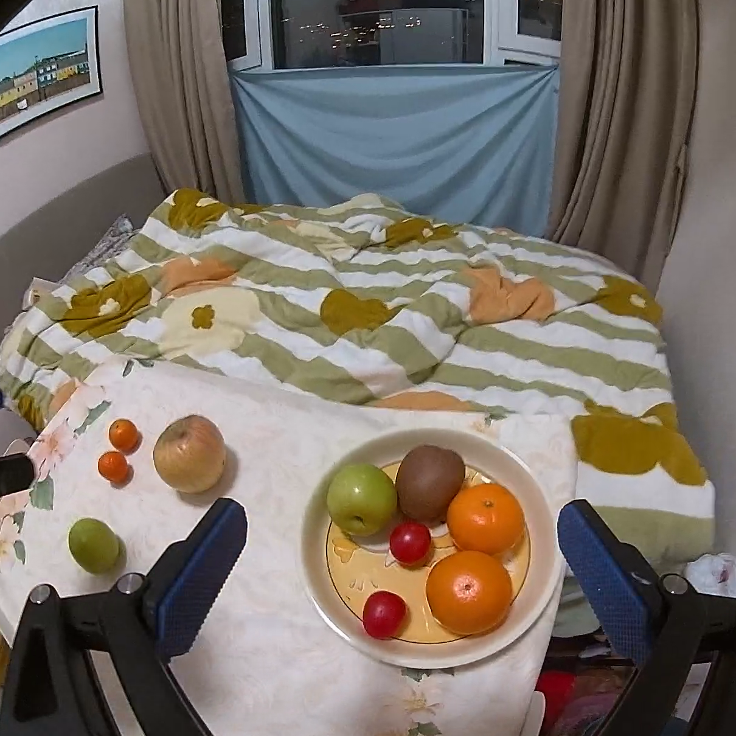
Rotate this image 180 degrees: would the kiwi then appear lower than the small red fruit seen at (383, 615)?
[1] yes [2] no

1

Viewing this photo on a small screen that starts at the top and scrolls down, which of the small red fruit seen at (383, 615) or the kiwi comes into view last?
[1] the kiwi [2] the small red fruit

2

